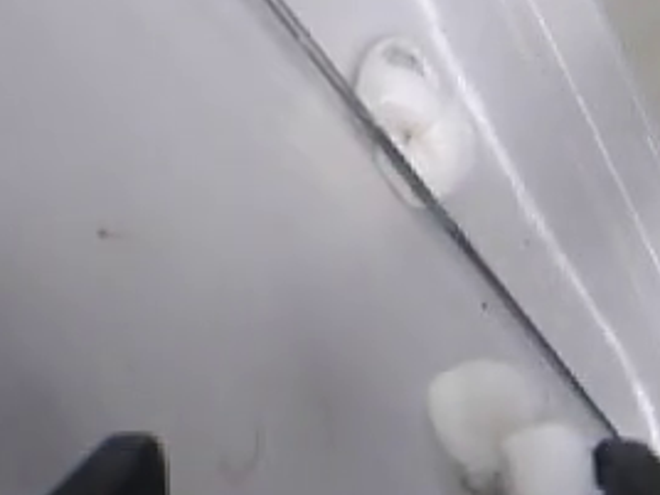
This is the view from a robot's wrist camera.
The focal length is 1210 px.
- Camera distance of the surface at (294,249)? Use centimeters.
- It's about 19.3 centimeters away.
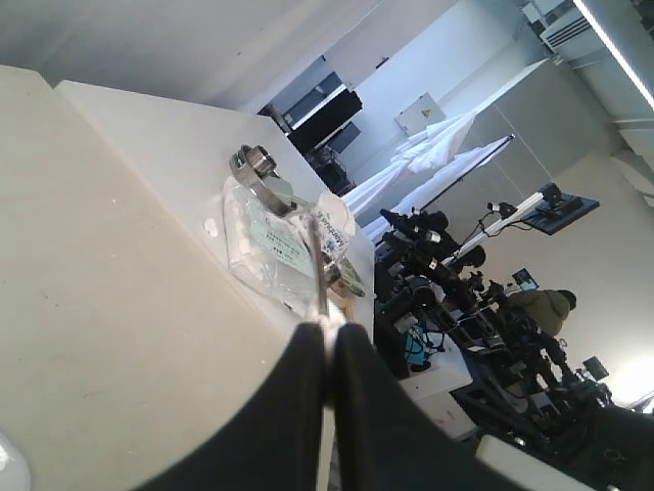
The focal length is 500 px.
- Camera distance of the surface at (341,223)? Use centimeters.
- It's about 116.4 centimeters away.
